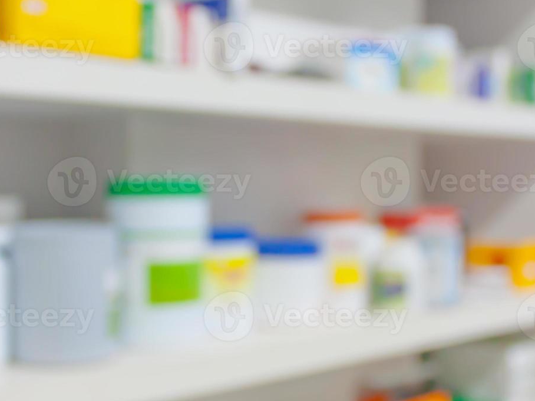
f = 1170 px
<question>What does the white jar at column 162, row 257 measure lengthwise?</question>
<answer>14.3 centimetres</answer>
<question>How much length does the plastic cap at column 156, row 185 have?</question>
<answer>7.9 centimetres</answer>
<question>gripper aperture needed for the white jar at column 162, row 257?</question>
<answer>7.1 centimetres</answer>
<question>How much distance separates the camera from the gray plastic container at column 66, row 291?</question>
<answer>92.1 centimetres</answer>
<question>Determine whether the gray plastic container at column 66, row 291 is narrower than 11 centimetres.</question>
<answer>Yep</answer>
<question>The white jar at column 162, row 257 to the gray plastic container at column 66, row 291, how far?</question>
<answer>10.0 centimetres</answer>
